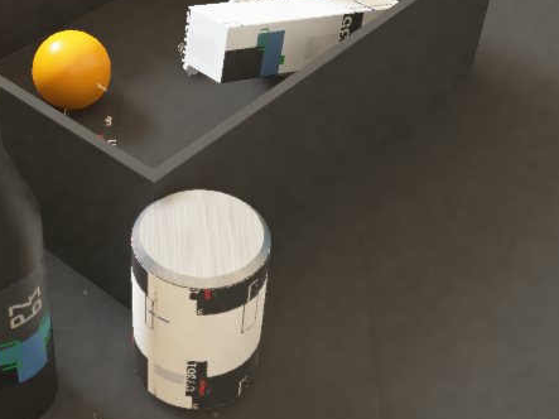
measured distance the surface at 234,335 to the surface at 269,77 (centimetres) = 33.6
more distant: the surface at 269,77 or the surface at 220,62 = surface at 269,77
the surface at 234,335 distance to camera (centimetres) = 52.2
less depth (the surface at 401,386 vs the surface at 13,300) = surface at 13,300
